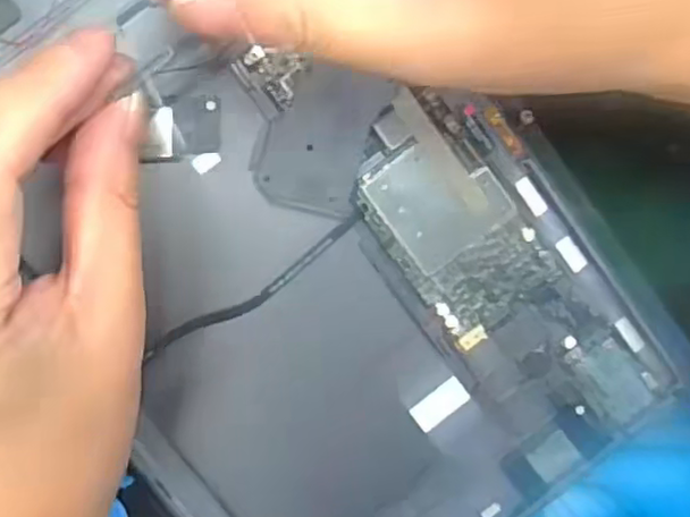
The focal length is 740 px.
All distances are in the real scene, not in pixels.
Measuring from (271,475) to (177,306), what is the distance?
6.7 cm

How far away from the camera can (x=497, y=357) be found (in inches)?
10.25

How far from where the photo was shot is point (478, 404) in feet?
0.860

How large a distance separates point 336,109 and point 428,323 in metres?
0.079

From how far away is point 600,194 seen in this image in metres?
0.358

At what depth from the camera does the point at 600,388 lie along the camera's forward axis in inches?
10.50

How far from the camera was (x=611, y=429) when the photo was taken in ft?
0.878

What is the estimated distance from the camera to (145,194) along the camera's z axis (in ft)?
0.762

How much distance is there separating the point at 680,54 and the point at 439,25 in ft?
0.211

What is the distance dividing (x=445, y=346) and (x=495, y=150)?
0.225ft

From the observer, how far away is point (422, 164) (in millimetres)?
244

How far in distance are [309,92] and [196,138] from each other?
3.9cm

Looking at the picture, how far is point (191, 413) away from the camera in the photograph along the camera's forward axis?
0.246 metres

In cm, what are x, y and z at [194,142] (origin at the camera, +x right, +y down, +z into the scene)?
(-4.9, -3.8, 23.3)

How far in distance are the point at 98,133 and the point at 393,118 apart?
0.340ft

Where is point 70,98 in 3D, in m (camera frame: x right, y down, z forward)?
(-0.056, -0.033, 0.144)

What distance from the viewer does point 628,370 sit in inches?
10.57

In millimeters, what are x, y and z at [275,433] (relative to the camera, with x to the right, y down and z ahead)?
(-24, 59, 253)
